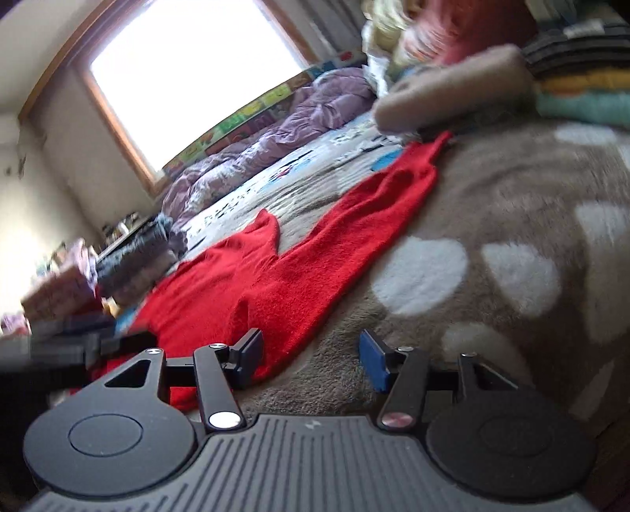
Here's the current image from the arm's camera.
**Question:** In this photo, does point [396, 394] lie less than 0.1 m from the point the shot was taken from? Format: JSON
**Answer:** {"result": true}

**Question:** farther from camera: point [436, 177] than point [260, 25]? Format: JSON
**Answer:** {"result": false}

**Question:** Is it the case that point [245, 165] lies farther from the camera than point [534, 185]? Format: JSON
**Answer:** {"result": true}

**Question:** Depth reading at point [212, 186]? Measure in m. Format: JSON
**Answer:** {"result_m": 1.52}

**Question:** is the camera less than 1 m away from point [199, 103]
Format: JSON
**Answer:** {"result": false}

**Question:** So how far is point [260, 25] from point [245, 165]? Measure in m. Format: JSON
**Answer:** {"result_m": 1.08}

